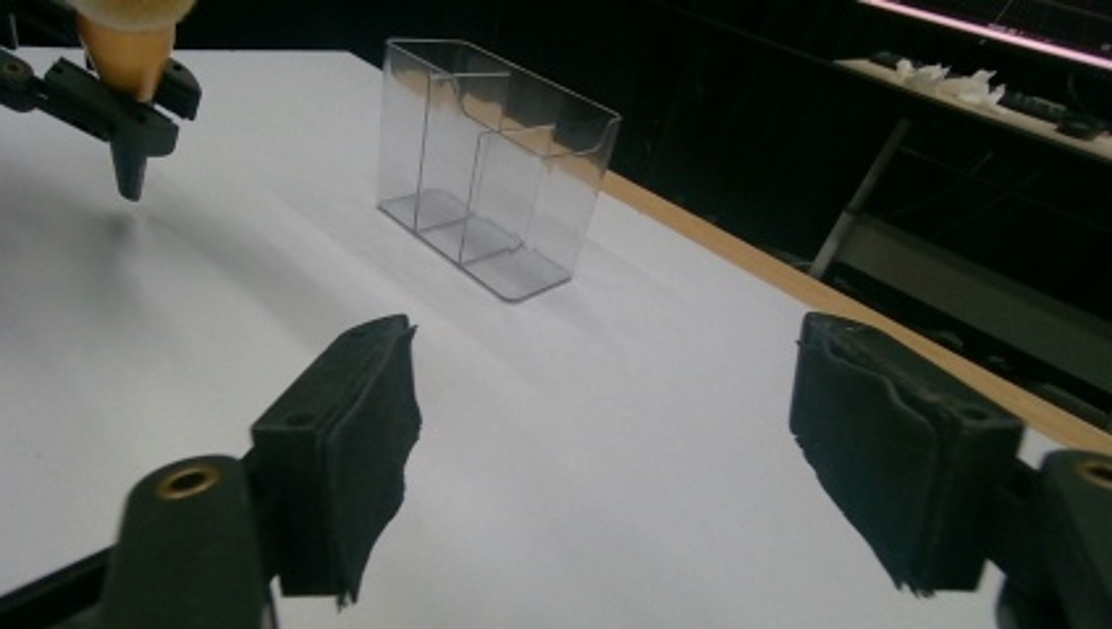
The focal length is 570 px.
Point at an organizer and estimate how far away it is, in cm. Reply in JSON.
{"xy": [496, 140], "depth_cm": 27.6}
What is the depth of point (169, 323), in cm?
24.1
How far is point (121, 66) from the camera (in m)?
0.214
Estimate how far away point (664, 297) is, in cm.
36.0
